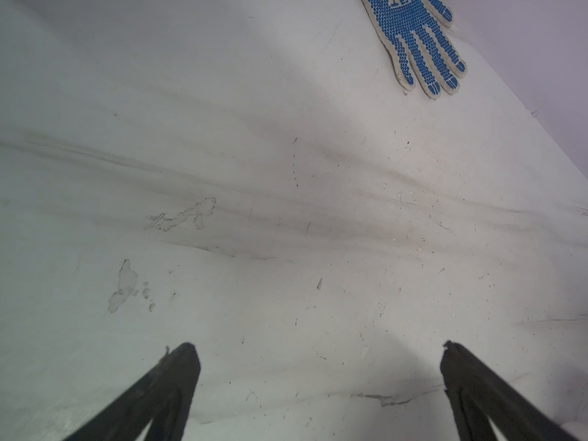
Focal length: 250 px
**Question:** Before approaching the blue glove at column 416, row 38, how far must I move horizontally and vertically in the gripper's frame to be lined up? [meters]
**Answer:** right by 0.115 meters and up by 0.135 meters

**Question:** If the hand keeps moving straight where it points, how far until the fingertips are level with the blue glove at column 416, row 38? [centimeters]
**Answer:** 30.6 centimeters

